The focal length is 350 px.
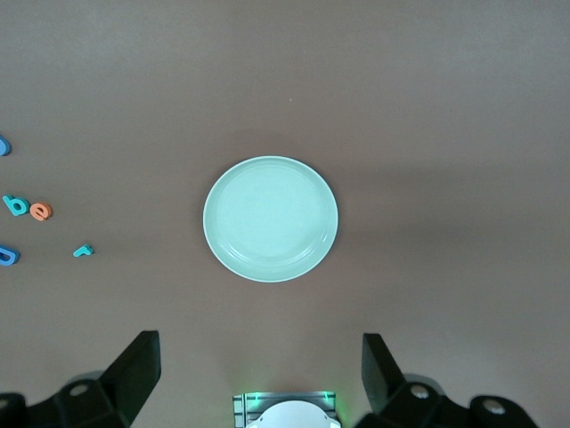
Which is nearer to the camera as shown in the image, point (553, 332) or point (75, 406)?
point (75, 406)

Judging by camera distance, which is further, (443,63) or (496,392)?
(496,392)

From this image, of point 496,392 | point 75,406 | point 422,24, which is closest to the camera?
point 75,406

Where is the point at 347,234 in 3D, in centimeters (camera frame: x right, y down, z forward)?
(9.6, 3.1, 54.8)

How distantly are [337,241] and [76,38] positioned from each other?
0.455 m

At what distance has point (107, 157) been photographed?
491 millimetres

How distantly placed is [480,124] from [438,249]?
20.1 cm

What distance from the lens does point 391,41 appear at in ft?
1.490

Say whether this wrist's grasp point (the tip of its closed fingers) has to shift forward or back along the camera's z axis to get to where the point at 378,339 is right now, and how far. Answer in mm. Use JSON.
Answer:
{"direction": "back", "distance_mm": 24}

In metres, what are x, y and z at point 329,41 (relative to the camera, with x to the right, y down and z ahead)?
(0.056, -0.229, 0.451)

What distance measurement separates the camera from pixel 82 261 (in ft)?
1.792

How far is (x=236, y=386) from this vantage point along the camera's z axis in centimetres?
64.8

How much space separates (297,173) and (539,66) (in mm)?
364

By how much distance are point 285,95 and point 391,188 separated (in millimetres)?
209

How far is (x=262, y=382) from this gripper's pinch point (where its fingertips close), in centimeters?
54.8

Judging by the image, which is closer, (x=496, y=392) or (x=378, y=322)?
(x=378, y=322)

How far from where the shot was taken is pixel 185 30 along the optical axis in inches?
17.32

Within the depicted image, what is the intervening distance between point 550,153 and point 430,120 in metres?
0.198

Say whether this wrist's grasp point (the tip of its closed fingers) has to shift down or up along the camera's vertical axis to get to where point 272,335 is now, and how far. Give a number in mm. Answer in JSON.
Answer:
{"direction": "down", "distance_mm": 153}

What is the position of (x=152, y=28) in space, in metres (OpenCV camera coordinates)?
(-0.172, -0.240, 0.437)

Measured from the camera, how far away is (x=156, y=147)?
1.606 feet

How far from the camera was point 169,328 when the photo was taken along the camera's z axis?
0.596m

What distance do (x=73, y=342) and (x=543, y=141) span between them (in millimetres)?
832

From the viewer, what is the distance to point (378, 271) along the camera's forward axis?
1.880 ft

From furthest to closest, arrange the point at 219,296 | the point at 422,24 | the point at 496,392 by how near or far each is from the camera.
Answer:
the point at 496,392 → the point at 219,296 → the point at 422,24

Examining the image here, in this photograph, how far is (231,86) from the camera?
465 millimetres

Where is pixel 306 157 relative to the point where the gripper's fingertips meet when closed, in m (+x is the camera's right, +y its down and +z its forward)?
(0.039, -0.144, 0.340)
